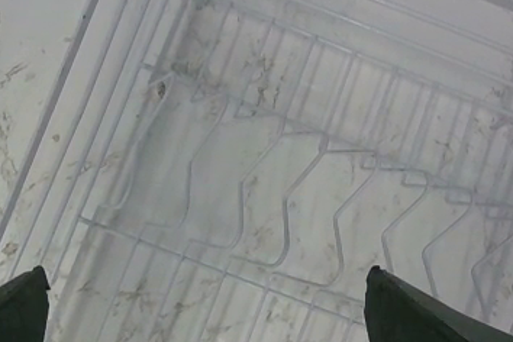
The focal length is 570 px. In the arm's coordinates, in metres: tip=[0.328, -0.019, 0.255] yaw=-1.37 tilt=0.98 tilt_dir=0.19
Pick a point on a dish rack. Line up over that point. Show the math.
Dish rack: at (290, 106)
Spot straight below the gripper: (198, 281)
Gap right in the image ~ 0.066 m
Gap up in the image ~ 0.121 m
Image right, in the arm's axes = (cos(yaw), sin(yaw)) = (cos(-1.37), sin(-1.37)) = (0.199, -0.980)
Image up, in the arm's axes = (-sin(yaw), cos(yaw)) = (0.980, 0.199)
Move = gap right * image right + gap up * image up = 0.066 * (0.199, -0.980) + 0.121 * (0.980, 0.199) = (0.132, -0.041) m
Goal = tip + move = (0.328, -0.019) + (0.132, -0.041) = (0.460, -0.060) m
Distance to move = sqrt(0.132**2 + (-0.041)**2) = 0.138 m
Lined up before the move (within 0.02 m)? 0.138 >= 0.02, so no
